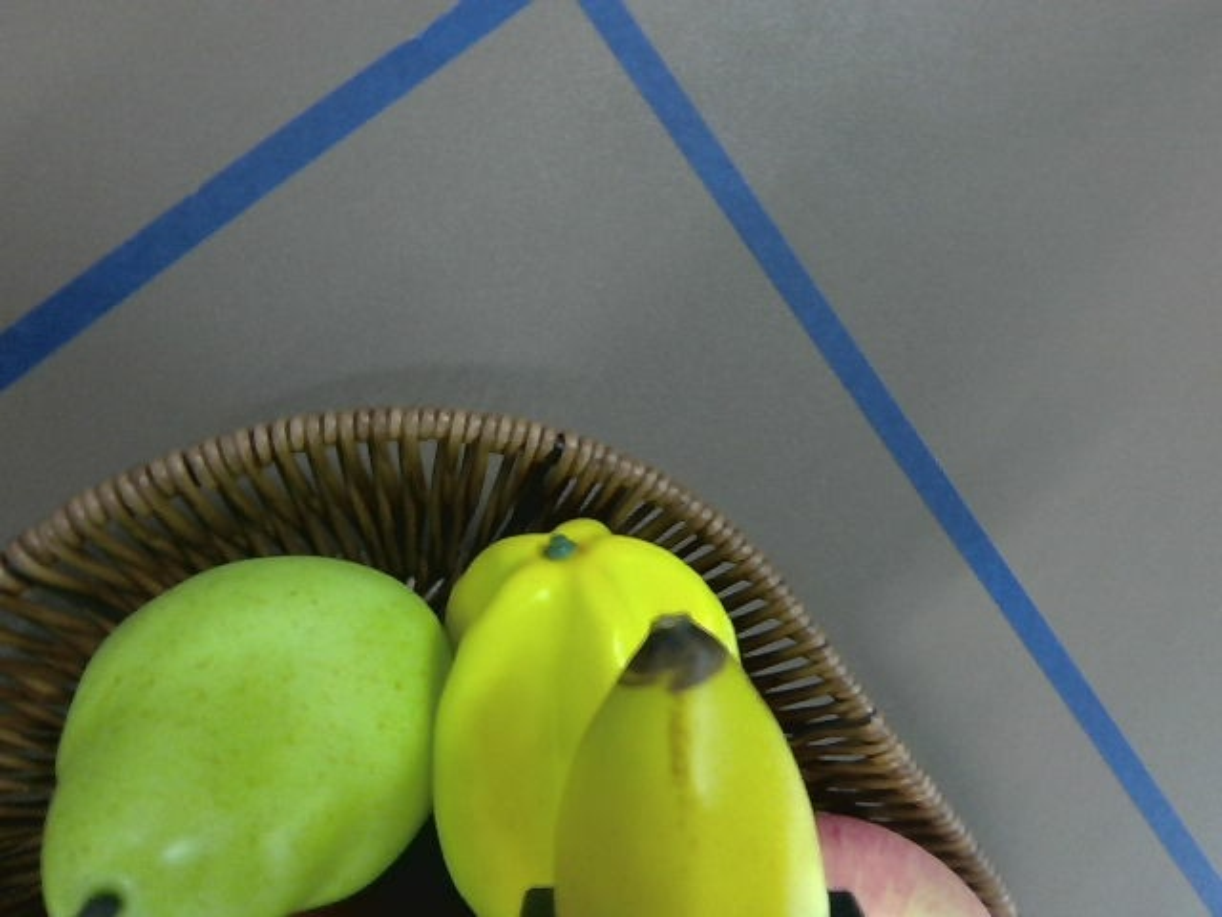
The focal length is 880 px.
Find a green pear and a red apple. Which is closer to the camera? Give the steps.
Green pear: at (243, 774), depth ≈ 14.4 cm
Red apple: at (892, 877), depth ≈ 19.8 cm
Depths: 14.4 < 19.8
Answer: green pear
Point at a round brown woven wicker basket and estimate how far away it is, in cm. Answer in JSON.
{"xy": [401, 491], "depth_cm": 19.7}
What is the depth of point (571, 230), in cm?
22.7
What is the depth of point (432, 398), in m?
0.22
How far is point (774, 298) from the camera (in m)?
0.24
